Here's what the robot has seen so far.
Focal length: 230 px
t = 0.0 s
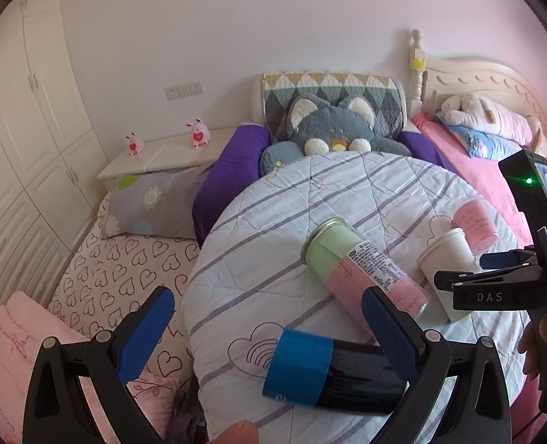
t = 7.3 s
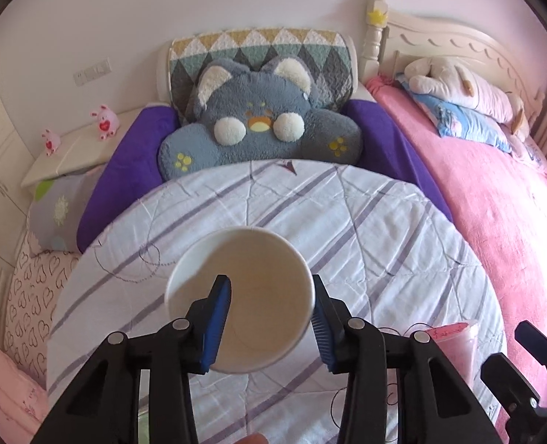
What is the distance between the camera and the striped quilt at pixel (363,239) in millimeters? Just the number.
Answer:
217
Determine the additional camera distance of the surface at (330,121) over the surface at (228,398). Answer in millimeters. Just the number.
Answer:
486
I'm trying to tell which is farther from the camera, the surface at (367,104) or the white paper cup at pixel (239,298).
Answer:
surface at (367,104)
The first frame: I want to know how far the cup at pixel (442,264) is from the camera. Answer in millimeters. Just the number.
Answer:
192
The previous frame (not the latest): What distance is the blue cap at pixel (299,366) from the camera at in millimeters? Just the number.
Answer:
136
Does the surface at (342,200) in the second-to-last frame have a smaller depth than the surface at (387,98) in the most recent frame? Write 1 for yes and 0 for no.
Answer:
1
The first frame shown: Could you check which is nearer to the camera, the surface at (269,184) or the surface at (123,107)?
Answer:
surface at (269,184)
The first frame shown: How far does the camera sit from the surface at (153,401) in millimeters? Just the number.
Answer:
396
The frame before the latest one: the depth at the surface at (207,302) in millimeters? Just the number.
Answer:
245
